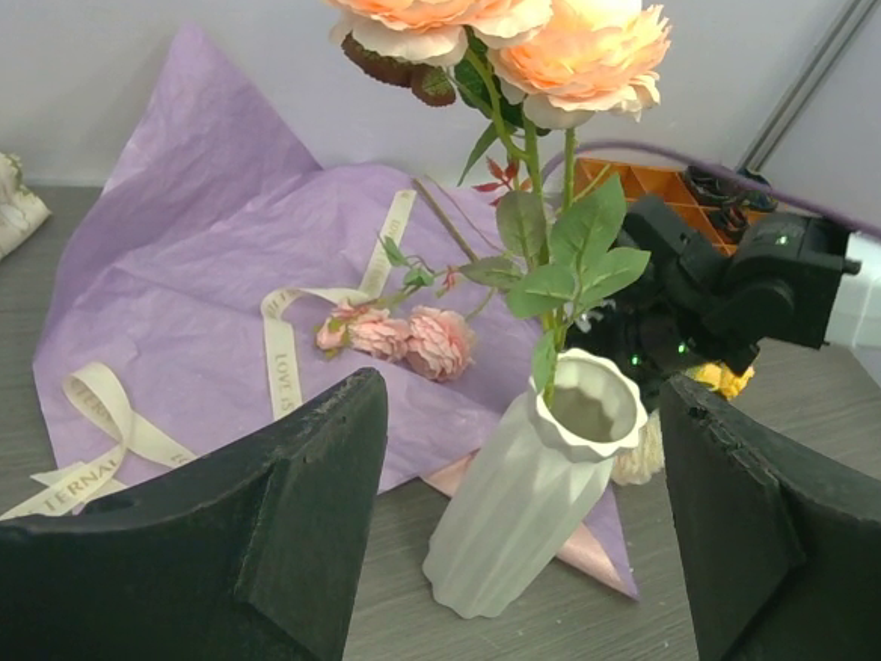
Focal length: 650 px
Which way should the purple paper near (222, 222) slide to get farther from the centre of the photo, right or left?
left
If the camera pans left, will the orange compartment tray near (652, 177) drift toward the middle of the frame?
no
